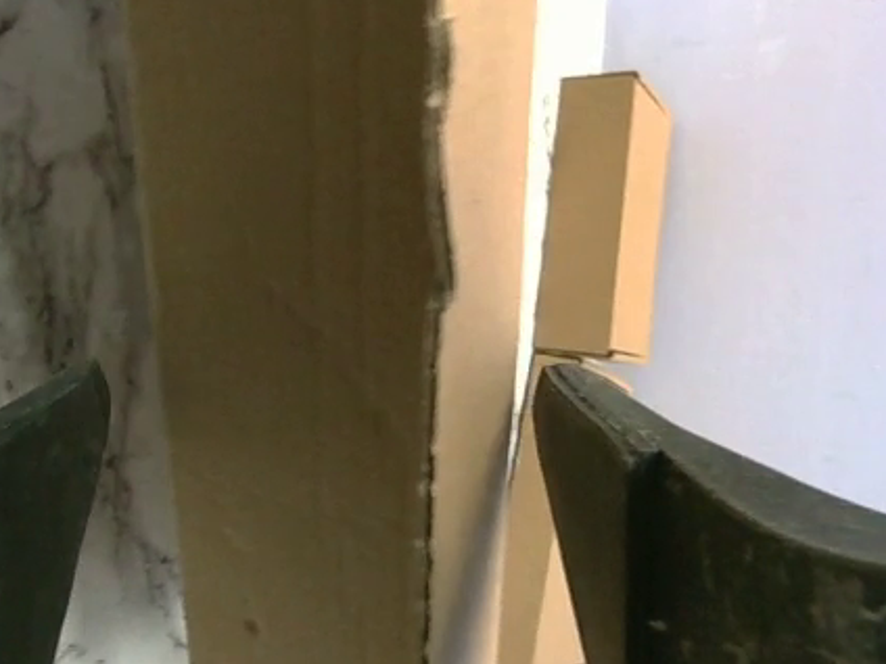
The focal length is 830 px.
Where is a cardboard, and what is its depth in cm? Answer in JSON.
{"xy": [611, 140], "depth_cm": 52.1}
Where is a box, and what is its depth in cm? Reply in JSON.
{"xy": [542, 652], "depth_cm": 49.1}
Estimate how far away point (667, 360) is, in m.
0.617
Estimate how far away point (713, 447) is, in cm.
10.1
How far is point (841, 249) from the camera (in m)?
0.548
